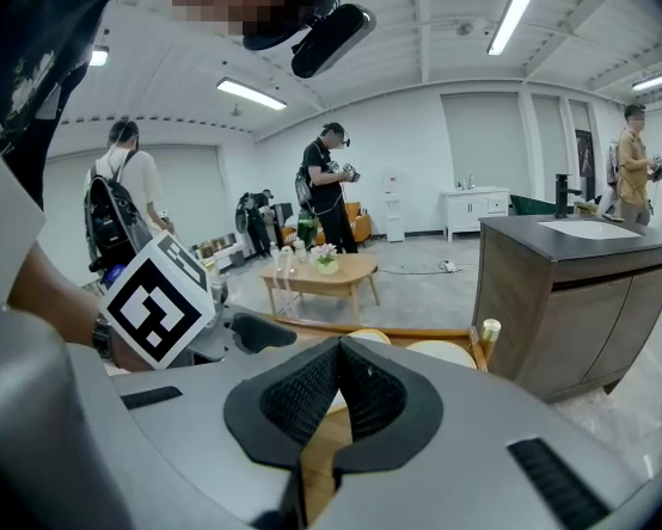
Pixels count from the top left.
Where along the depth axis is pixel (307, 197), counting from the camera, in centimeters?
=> It's 154.3 cm away.
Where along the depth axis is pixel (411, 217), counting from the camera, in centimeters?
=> It's 301.3 cm away.
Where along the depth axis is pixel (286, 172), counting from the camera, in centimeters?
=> It's 364.7 cm away.
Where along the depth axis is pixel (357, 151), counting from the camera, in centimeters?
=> It's 291.3 cm away.
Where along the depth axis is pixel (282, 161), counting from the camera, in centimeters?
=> It's 357.2 cm away.
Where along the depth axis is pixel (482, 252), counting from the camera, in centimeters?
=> It's 62.8 cm away.
